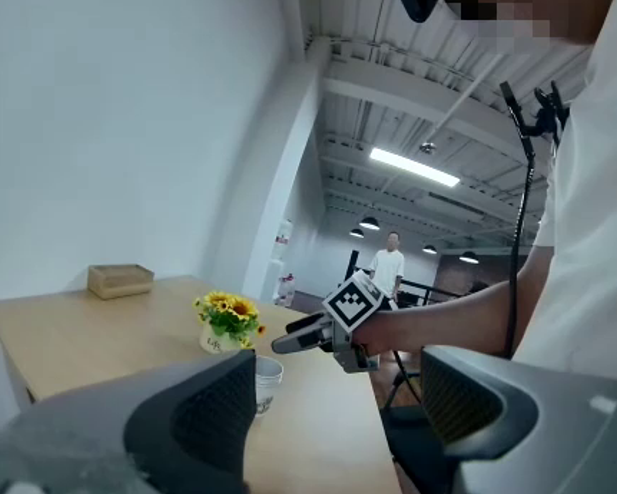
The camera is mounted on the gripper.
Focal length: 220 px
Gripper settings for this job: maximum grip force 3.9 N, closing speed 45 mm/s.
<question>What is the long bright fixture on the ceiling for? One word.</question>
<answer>Lighting</answer>
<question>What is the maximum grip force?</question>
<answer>3.9 N</answer>
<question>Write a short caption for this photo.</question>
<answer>A person wearing a hand-mounted device reaches over a wooden table with a pot of yellow flowers.</answer>
<question>How much more distant than the spot at (372, 312) is the spot at (418, 262), in feet?</question>
<answer>13 feet</answer>
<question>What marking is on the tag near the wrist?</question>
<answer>It has a black and white square pattern, like a fiducial marker.</answer>
<question>Depth-wise, which is further back, the spot at (390, 128) or the cup at (269, 380)?</question>
<answer>the spot at (390, 128)</answer>
